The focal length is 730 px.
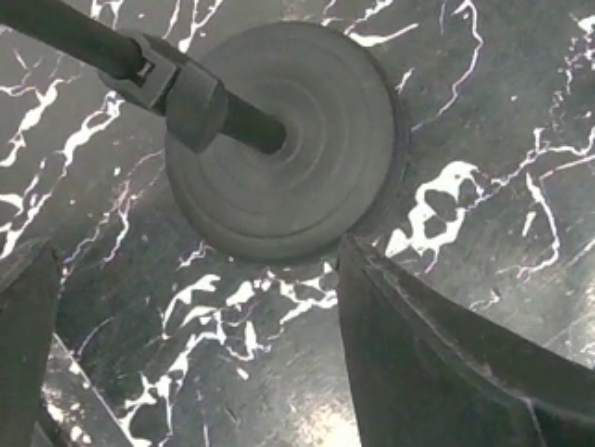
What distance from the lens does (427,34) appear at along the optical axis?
1.113 feet

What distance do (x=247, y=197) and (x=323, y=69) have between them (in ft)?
0.225

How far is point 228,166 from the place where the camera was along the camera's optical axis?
34.0 cm

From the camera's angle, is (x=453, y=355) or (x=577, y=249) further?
(x=577, y=249)

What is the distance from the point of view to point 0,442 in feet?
0.354

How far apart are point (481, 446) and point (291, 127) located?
26.4 cm

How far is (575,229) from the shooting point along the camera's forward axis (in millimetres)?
314

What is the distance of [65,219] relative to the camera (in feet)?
1.228

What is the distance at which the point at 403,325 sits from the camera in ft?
0.346

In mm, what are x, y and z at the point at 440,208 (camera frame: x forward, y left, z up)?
(328, -61, 7)

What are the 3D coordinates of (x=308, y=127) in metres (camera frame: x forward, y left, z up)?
(0.332, -0.004, 0.044)

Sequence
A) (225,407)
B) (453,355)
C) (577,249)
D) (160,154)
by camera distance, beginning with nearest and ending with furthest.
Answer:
1. (453,355)
2. (577,249)
3. (225,407)
4. (160,154)

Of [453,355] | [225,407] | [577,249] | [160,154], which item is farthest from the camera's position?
[160,154]

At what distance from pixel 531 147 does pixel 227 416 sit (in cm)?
17.9

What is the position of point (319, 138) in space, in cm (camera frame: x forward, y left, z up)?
(33.0, -0.9, 3.9)

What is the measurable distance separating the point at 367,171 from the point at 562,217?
81 mm

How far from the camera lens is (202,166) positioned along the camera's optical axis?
0.345 meters

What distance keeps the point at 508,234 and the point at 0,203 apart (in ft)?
0.855

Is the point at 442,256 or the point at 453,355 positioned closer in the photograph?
the point at 453,355

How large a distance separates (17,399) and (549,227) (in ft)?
0.821

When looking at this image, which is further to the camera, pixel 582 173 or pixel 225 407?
pixel 225 407

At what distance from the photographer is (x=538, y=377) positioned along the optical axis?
8.4 centimetres

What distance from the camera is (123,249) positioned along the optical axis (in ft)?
1.194
